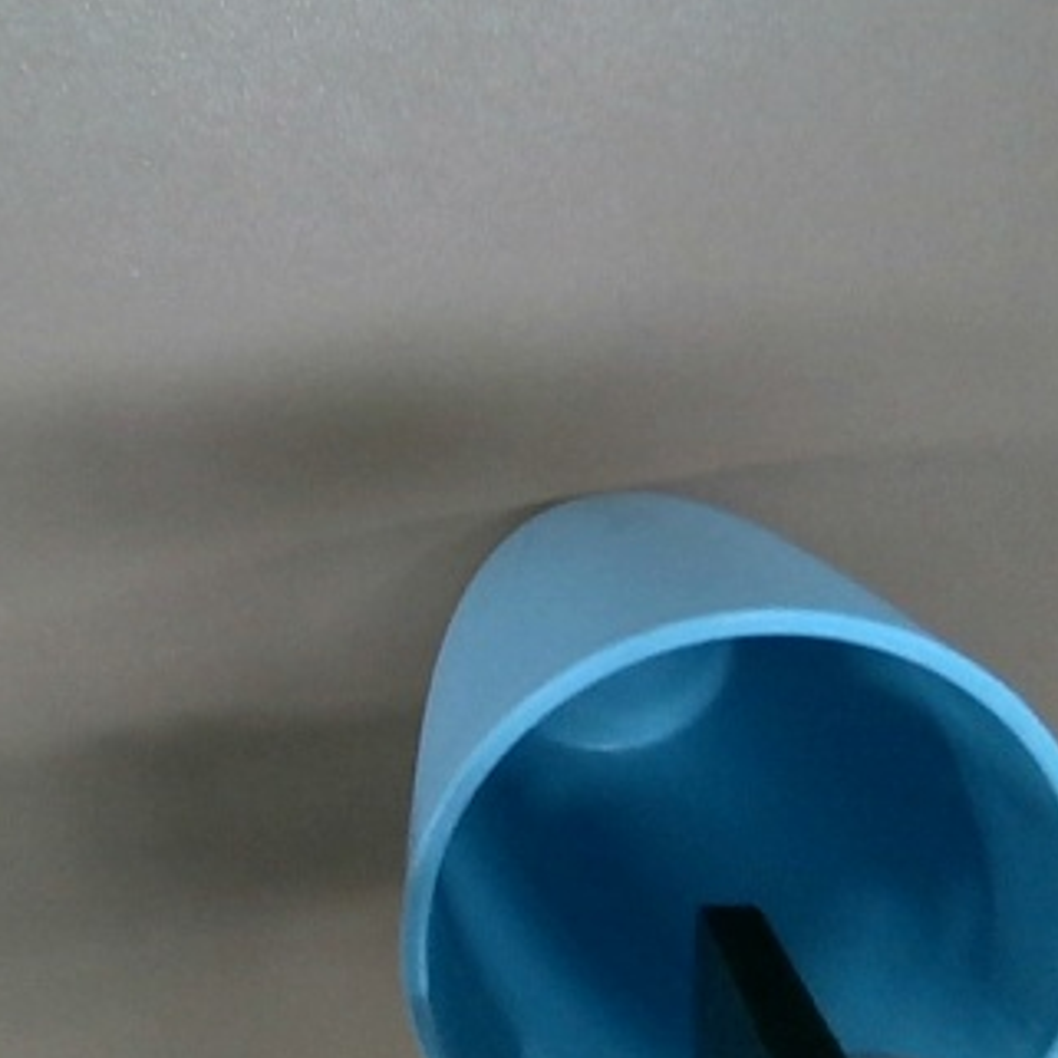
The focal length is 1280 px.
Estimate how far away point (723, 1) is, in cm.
20.4
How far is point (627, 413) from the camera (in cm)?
22.0
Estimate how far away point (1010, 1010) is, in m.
0.153
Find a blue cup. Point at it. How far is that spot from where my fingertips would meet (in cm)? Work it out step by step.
Where the fingertips would meet: pixel (322, 935), depth ≈ 16.4 cm
Blue cup: pixel (680, 720), depth ≈ 22.8 cm
Forward = object depth − fingertip depth = 22.8 − 16.4 = 6.4 cm
Right of the fingertips ≈ 6.0 cm
Down from the fingertips ≈ -1.4 cm
Total distance = √(forward² + right² + down²) = √(6.4² + 6.0² + (-1.4)²) = 8.9 cm
